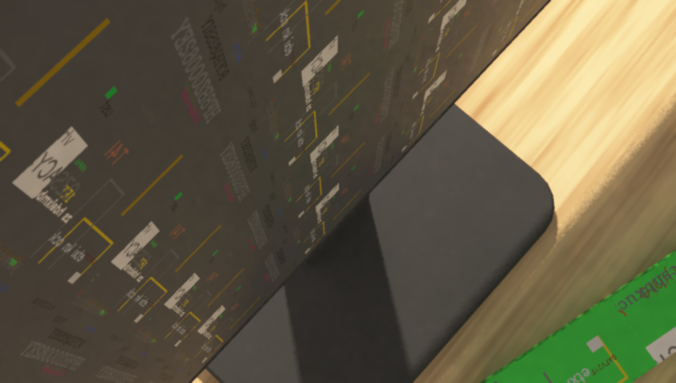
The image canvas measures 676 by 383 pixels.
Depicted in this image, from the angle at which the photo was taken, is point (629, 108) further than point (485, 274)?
Yes

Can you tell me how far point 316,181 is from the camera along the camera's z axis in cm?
34.7

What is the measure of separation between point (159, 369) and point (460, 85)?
20.5cm

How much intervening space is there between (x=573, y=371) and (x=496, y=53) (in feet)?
0.576

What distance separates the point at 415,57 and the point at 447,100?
4.74 inches

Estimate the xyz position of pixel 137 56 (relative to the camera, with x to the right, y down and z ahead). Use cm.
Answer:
(-3.7, -2.5, 16.3)

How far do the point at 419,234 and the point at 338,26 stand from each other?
303mm

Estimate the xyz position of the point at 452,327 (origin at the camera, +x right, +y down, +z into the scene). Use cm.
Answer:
(6.6, 7.8, 51.5)

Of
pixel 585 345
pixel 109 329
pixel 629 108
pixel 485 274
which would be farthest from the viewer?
pixel 629 108

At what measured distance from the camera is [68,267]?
0.208m

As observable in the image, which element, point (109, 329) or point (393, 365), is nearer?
point (109, 329)

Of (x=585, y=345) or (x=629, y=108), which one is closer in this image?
(x=585, y=345)

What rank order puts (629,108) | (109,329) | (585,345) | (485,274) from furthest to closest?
(629,108), (485,274), (585,345), (109,329)

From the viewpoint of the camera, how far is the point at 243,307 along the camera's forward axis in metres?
0.407

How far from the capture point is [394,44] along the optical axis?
11.70 inches

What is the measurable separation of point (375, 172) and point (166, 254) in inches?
7.36

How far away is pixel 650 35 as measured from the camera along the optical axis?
1.891 feet

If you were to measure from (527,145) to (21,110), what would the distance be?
1.459ft

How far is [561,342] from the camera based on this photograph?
485 mm

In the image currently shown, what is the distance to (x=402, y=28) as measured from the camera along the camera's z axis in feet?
0.956

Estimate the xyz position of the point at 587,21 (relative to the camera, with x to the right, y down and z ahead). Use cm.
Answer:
(16.2, -11.0, 57.9)

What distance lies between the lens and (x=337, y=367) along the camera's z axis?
50.9cm

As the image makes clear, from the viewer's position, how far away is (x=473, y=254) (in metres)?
0.527
